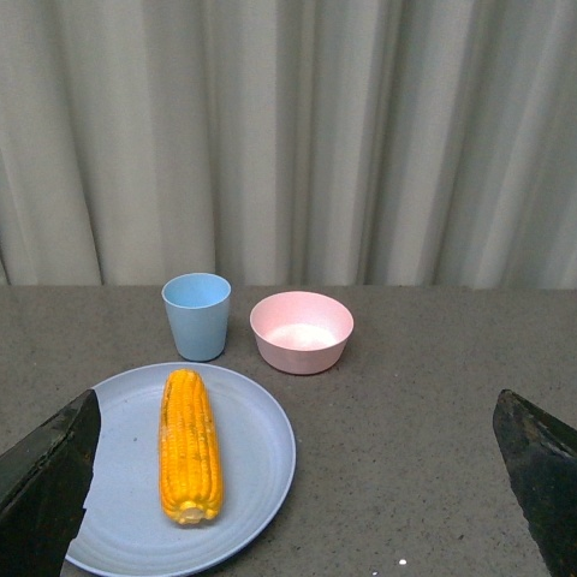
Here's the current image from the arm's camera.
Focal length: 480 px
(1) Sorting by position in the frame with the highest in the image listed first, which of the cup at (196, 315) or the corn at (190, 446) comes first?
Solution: the cup
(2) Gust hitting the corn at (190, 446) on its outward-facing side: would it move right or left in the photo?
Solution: right
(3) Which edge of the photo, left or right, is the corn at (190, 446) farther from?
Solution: right
